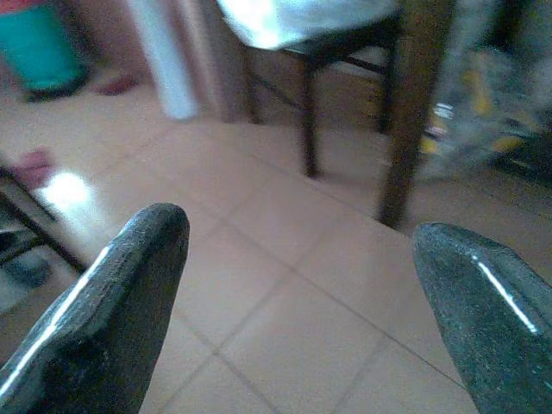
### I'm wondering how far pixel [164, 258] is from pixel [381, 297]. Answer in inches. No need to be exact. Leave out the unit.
33

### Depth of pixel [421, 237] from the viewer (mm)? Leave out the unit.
97

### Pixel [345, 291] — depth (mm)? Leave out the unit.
854

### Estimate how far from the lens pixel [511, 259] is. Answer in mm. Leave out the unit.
71

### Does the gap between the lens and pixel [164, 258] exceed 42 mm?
yes

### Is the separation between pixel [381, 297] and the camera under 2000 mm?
yes

